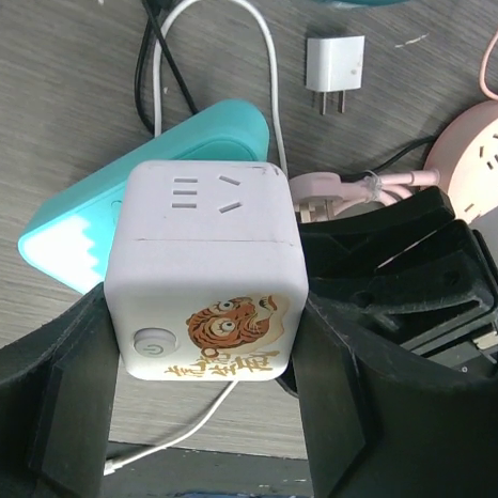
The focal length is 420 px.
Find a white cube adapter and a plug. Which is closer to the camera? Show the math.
White cube adapter: pixel (206, 289), depth ~ 11.1 cm
Plug: pixel (335, 59), depth ~ 23.5 cm
Compare the depths: 11.1 < 23.5
Answer: white cube adapter
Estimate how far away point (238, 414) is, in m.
0.380
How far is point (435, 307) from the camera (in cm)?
15.5
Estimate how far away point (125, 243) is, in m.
0.117
